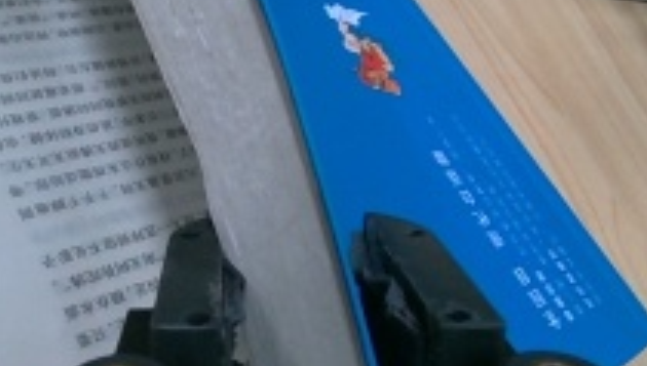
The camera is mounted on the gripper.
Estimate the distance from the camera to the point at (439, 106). about 20.6 cm
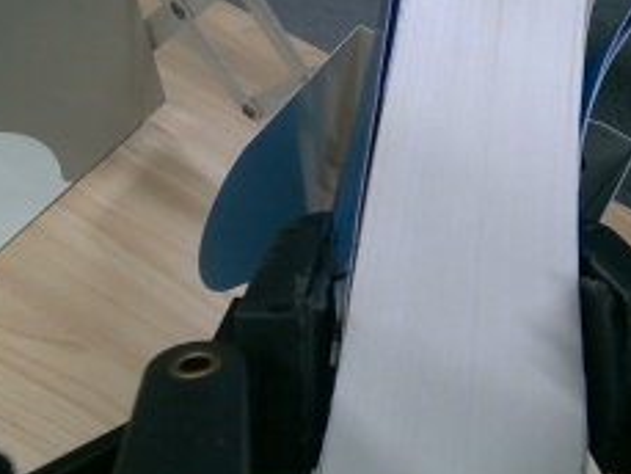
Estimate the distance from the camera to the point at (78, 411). about 30.7 cm
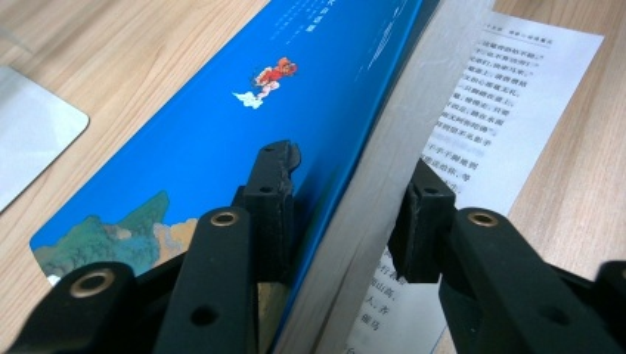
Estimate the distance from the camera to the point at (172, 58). about 23.5 cm
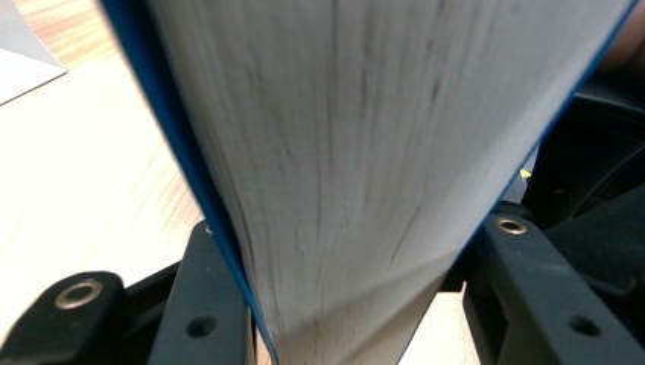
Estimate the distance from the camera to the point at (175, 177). about 21.5 cm
